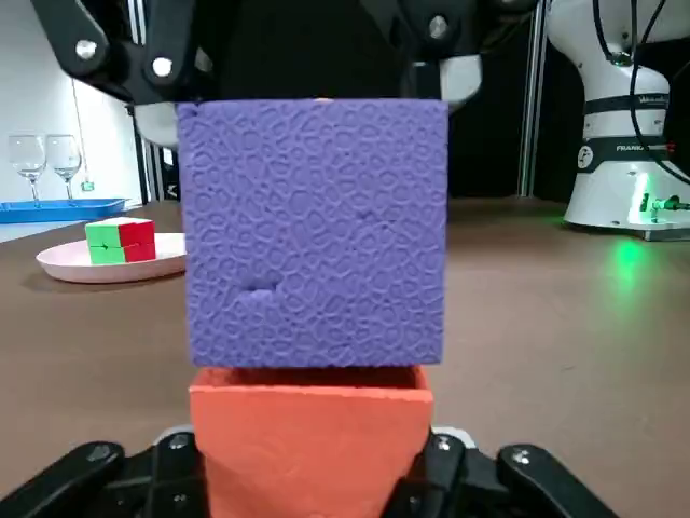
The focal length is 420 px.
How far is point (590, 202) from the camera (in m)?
0.674
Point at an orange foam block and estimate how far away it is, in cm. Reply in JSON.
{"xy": [298, 442], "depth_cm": 10.1}
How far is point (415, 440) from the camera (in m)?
0.101
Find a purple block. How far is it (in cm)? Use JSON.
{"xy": [315, 199], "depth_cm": 8.7}
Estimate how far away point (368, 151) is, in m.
0.087
